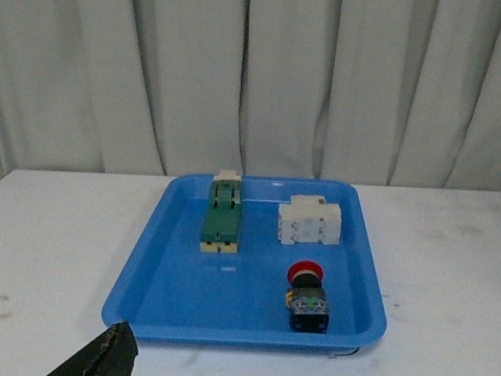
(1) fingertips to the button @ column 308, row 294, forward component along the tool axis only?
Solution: 29.1 cm
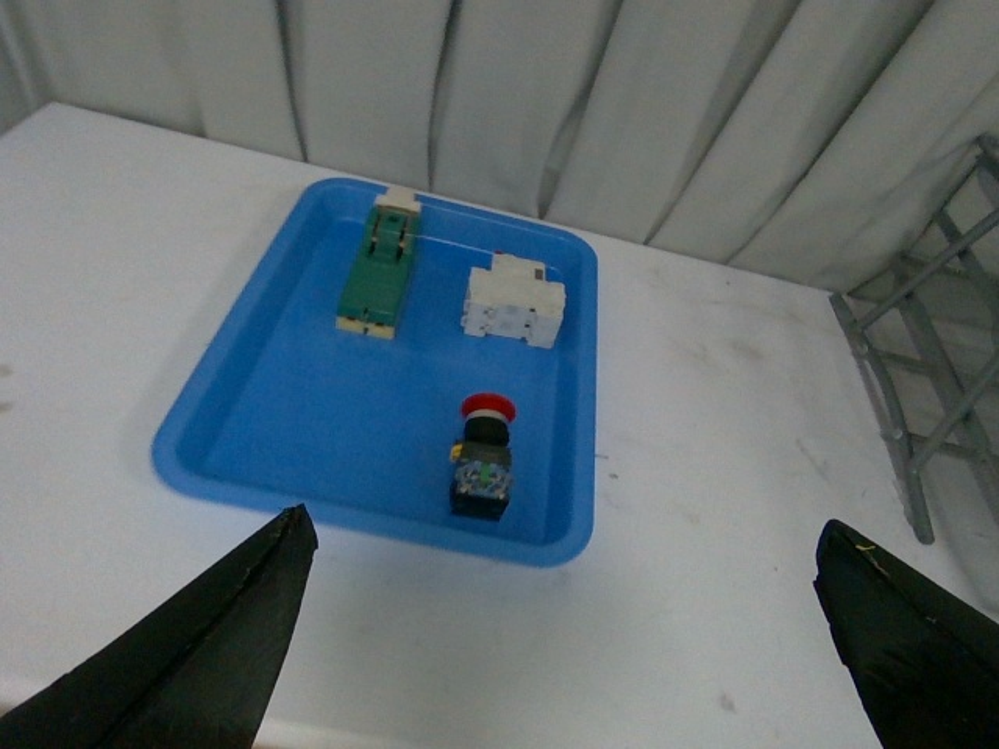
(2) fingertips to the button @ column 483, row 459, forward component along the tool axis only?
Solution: 23.2 cm
